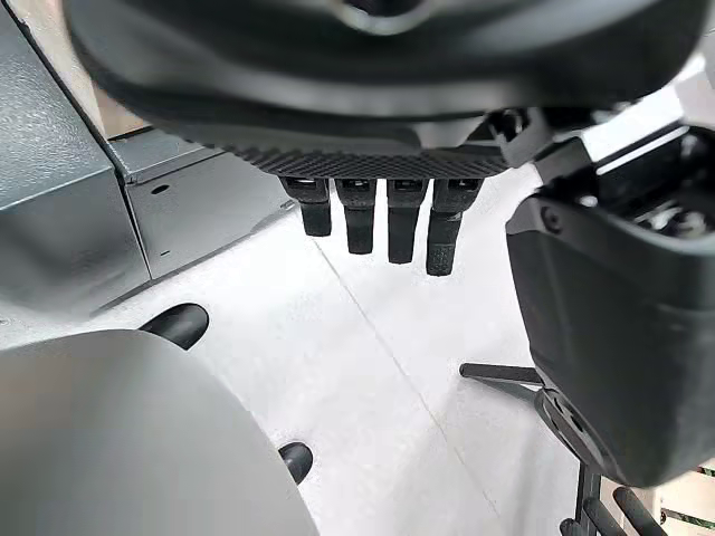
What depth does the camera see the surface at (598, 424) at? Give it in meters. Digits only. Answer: 0.106
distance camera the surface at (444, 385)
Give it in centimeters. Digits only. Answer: 73.3
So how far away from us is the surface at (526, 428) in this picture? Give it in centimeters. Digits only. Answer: 81.8
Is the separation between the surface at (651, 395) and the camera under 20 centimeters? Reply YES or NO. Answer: YES
